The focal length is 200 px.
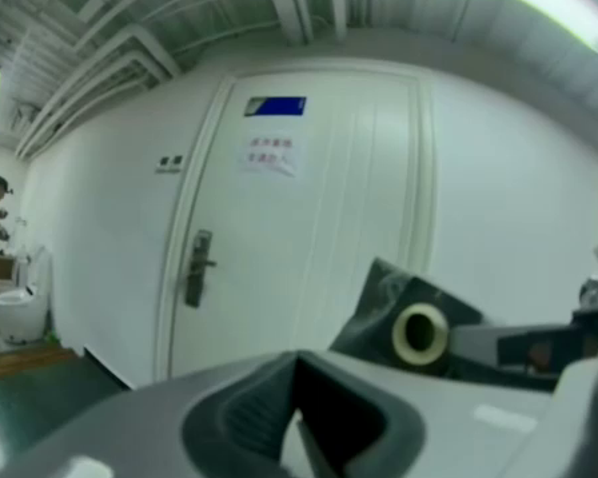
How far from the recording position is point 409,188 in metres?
0.74

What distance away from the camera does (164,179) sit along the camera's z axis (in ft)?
3.31

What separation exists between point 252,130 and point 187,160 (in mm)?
404

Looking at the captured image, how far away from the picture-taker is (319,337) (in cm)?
72.4

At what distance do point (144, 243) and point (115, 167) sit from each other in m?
0.79

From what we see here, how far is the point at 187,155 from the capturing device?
99.5 cm

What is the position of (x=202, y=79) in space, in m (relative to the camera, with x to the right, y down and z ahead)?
(-0.646, -1.096, 1.100)

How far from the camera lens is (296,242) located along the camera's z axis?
2.591 feet

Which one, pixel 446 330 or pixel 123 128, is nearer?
pixel 446 330

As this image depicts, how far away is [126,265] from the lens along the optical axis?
992mm

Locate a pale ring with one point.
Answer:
[419,334]

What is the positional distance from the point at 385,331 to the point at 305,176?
725 millimetres

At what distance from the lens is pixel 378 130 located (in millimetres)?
799

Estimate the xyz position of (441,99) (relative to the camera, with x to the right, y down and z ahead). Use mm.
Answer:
(694, -691, 769)

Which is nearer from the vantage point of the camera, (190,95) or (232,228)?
(232,228)

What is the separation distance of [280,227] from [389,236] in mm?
423

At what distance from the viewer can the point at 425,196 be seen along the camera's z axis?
0.72 meters

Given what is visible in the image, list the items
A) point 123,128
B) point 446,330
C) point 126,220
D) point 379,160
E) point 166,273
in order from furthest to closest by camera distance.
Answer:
point 123,128 > point 126,220 > point 166,273 > point 379,160 > point 446,330
